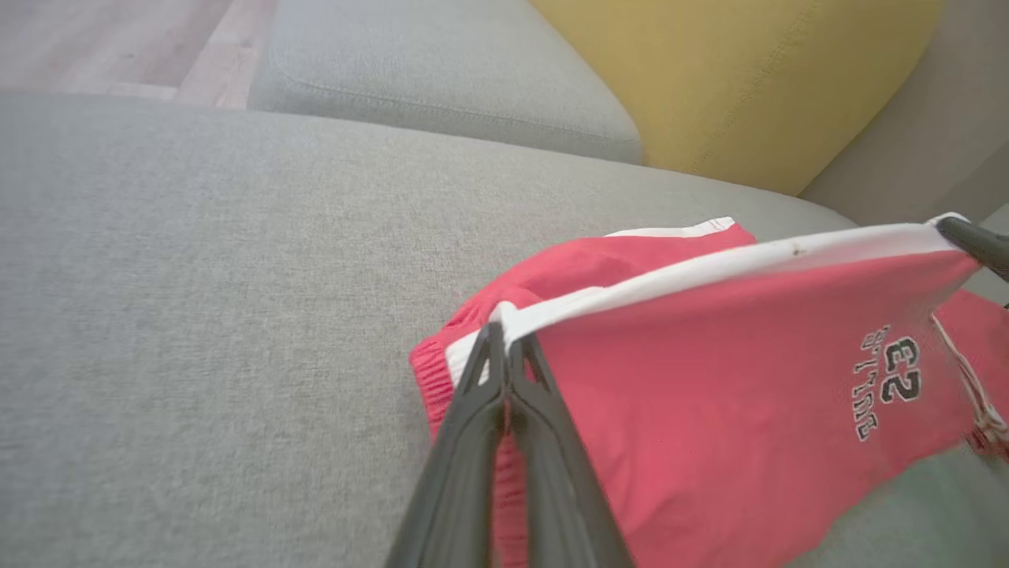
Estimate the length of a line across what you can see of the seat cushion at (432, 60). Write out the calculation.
True size ≈ 51.3 cm
Opposite edges: (271, 37), (604, 85)
Size in the image = sqrt((604 - 271)^2 + (85 - 37)^2) = 336 px
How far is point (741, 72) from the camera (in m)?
0.52
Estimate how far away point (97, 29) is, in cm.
96.4
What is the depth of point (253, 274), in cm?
18.8
